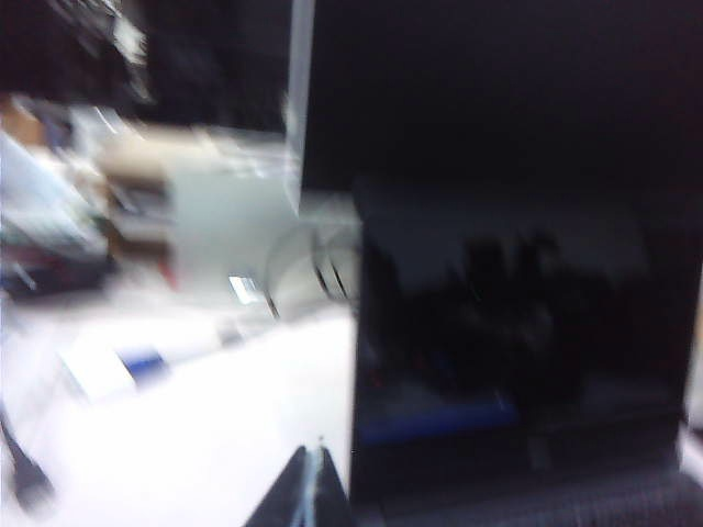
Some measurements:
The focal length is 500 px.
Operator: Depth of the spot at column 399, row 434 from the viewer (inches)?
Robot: 13.3in
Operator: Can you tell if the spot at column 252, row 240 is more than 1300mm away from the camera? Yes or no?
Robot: No
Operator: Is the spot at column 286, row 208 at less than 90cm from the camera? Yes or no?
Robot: Yes
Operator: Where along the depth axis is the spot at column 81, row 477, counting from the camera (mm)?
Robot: 358mm
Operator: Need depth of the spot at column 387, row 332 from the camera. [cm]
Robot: 31.5cm
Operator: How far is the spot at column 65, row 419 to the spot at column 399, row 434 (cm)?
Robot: 27.3cm
